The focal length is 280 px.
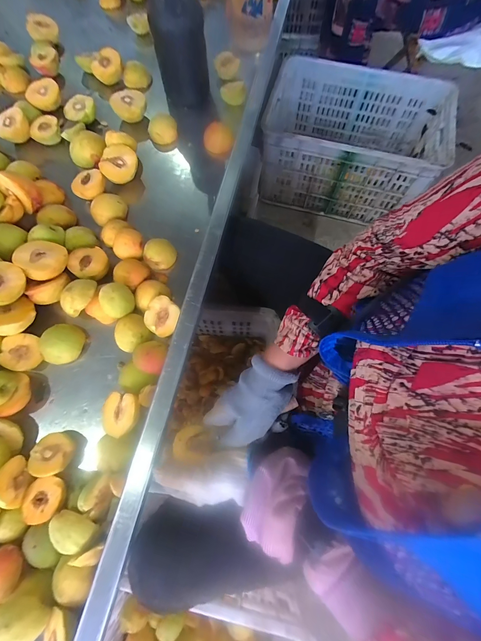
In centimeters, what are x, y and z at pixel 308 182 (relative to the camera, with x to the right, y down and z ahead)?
(20.0, -40.6, 81.0)

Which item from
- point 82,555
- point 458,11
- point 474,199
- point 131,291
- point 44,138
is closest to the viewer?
point 474,199

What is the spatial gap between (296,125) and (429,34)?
1.171 ft

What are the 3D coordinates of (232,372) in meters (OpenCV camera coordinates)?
(-0.020, 0.129, 0.685)

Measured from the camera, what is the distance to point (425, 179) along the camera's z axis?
69.5cm

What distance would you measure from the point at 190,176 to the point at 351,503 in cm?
56.4

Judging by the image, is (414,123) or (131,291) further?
(414,123)

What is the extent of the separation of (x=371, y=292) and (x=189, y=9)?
0.594 m

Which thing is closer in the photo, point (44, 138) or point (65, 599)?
point (65, 599)

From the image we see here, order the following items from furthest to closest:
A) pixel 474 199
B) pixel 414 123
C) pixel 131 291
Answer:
pixel 414 123 → pixel 131 291 → pixel 474 199

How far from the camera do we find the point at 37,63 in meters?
0.606

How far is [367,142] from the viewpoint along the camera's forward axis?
873mm

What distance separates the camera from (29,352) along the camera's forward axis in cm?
40.9

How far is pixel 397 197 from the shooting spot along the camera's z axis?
30.46 inches

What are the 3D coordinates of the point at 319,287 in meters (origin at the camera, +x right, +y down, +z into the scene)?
(0.089, -0.037, 0.309)

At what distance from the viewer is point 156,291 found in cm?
43.4

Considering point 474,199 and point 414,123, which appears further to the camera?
point 414,123

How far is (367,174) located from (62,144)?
717 mm

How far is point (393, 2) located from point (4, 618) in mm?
1165

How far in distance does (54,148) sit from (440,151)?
2.967 feet

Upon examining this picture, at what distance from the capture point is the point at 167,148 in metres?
0.552

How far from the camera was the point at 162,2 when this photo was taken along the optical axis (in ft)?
1.533

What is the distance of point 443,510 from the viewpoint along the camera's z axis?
16.7 cm
